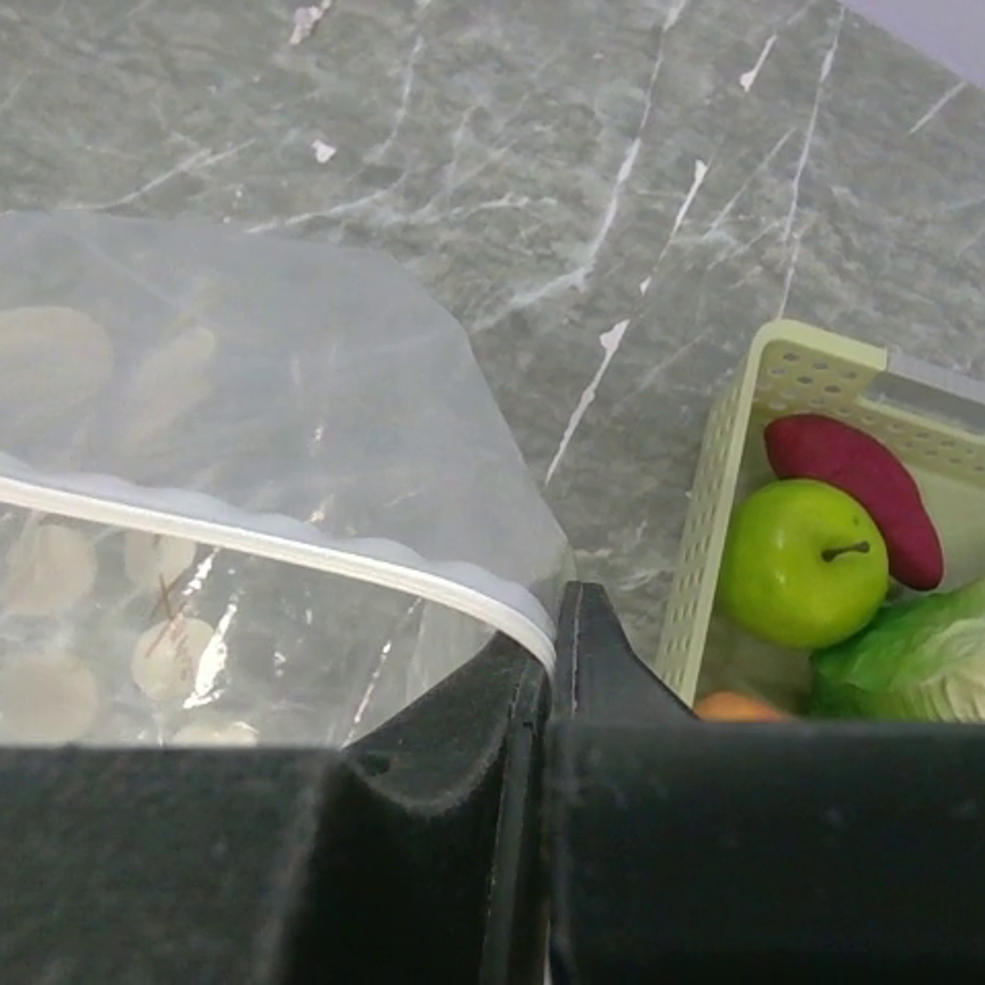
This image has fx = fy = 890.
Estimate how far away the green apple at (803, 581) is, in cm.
39.7
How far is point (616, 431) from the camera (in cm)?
46.0
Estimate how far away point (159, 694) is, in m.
0.359
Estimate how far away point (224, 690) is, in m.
0.361
